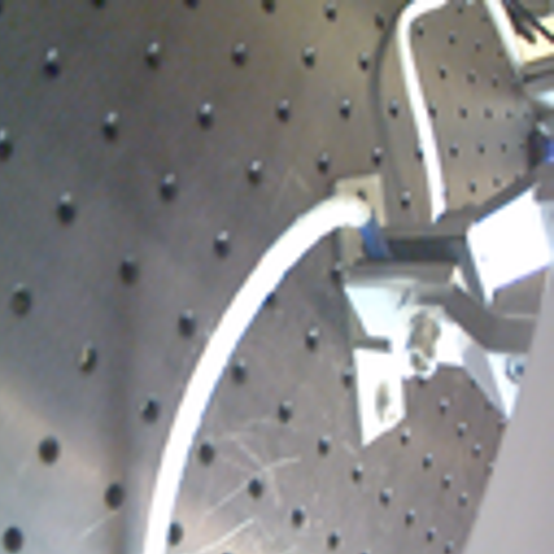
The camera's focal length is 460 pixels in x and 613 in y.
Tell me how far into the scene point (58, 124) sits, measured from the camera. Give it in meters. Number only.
0.131
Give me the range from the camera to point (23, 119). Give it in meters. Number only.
0.125
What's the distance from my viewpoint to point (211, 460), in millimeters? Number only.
162
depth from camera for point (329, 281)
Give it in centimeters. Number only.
19.6
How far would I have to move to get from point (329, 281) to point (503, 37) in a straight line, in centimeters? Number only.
24.0
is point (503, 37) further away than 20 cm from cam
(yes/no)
yes
